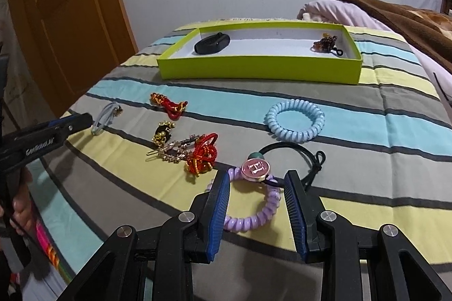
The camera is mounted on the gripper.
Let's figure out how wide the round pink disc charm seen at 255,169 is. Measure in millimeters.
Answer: 20 mm
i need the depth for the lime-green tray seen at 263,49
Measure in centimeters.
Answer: 32.8 cm
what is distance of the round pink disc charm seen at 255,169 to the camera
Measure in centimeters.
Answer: 14.6 cm
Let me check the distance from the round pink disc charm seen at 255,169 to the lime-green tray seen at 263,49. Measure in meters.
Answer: 0.238 m
